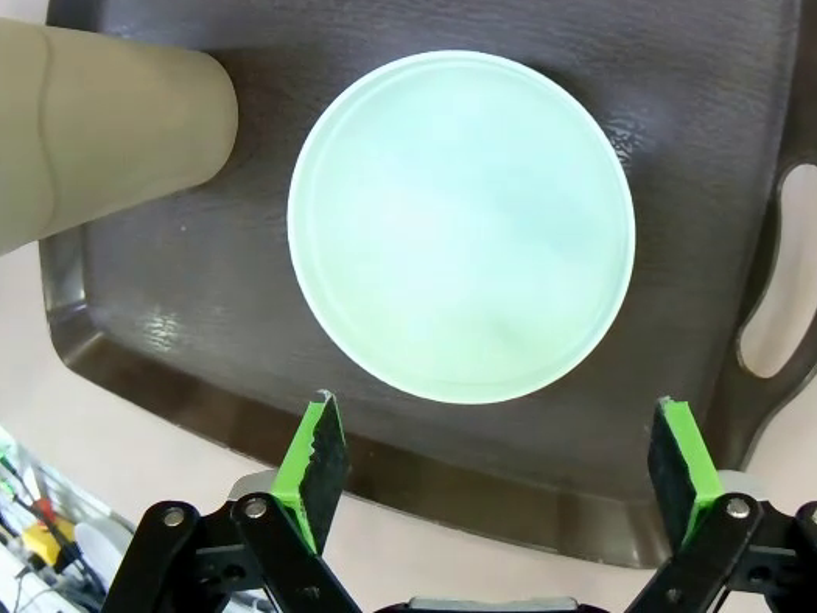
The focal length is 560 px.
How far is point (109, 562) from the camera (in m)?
0.55
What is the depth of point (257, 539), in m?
0.08
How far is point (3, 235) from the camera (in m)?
0.12
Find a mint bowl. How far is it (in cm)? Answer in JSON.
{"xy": [459, 224], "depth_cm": 21.6}
